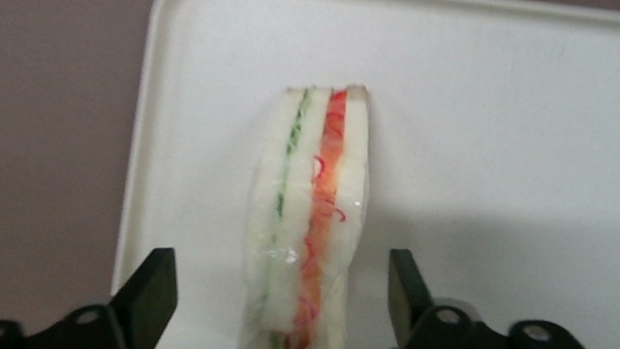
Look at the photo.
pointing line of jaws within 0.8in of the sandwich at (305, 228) Yes
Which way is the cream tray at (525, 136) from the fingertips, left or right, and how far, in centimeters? Right by 13cm
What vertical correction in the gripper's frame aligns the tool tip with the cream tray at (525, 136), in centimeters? Up by 3cm
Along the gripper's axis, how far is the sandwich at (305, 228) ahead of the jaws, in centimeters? ~2cm
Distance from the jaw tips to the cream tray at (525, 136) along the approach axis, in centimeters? ~9cm
